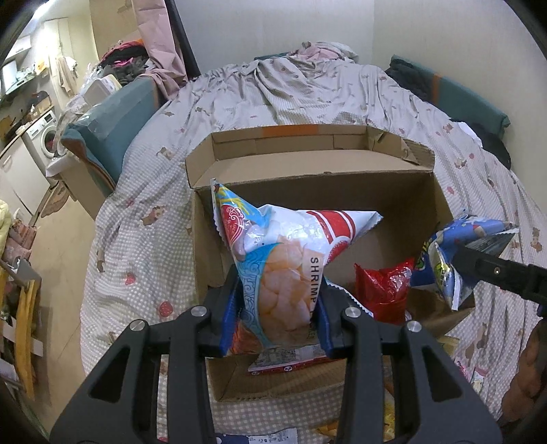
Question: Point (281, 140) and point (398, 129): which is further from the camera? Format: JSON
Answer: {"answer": "point (398, 129)"}

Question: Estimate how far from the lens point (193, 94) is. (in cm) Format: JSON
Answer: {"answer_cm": 71.0}

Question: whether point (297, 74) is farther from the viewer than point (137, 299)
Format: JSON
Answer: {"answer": true}

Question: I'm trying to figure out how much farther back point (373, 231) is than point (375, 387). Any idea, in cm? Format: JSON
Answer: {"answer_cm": 23.8}

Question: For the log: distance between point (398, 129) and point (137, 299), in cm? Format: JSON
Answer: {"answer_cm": 72.8}

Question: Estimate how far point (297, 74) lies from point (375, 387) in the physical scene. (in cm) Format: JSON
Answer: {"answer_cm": 110.9}

